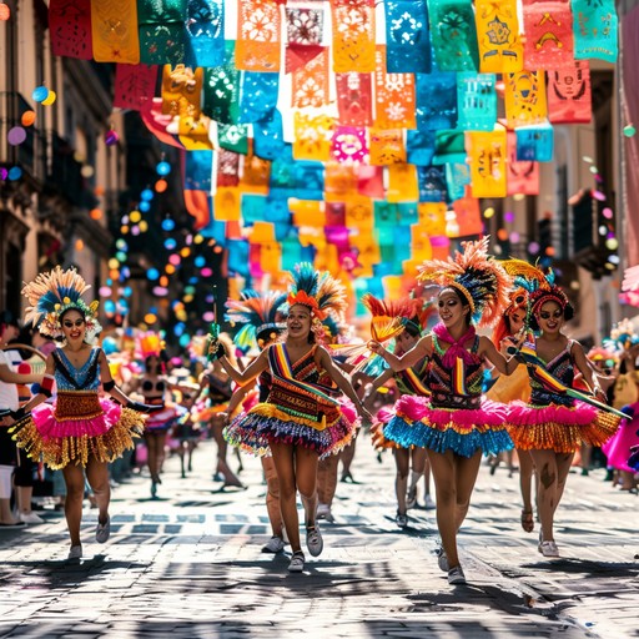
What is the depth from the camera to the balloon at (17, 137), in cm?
1550.8
